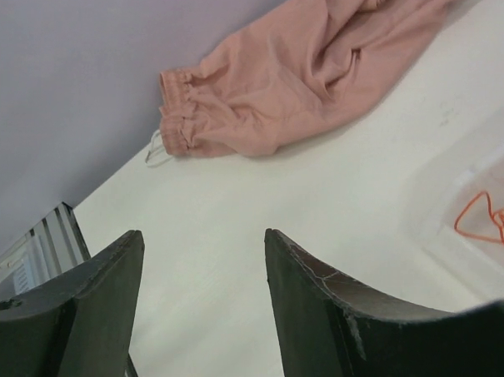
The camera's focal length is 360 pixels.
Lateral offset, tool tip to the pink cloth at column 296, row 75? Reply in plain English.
Around 5.0 inches right.
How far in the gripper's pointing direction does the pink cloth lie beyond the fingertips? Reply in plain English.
Estimated 14.0 inches.
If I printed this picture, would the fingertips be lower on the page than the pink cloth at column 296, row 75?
Yes.
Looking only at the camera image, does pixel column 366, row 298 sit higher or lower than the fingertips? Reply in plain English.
Pixel column 366, row 298 is lower in the camera image.
